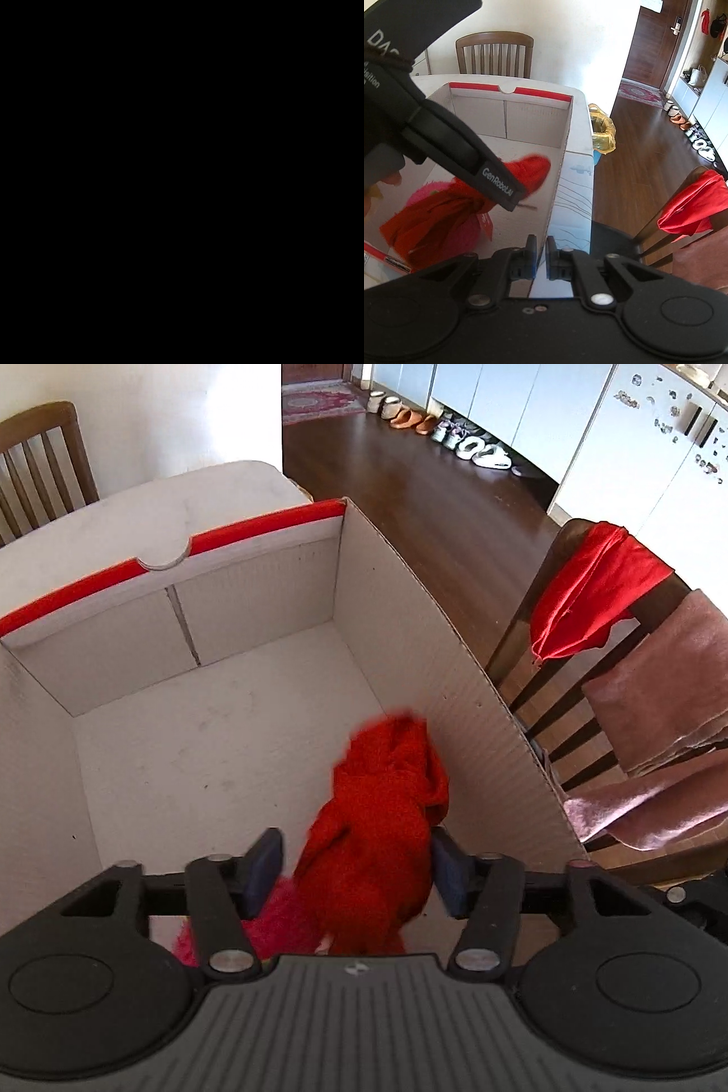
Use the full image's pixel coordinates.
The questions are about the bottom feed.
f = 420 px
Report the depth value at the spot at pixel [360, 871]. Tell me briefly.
Somewhere near 11.5 centimeters.
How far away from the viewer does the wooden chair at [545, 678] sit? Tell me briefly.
Roughly 57.9 centimeters from the viewpoint.
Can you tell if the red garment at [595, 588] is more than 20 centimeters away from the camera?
Yes.
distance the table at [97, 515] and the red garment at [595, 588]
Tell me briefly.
Straight line: 55.2 centimeters.
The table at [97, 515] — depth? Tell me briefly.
Roughly 33.4 centimeters from the viewpoint.
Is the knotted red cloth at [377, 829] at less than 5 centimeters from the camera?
No.
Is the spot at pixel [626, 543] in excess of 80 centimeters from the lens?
No.
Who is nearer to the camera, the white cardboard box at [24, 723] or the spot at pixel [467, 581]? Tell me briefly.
The nearer one is the white cardboard box at [24, 723].
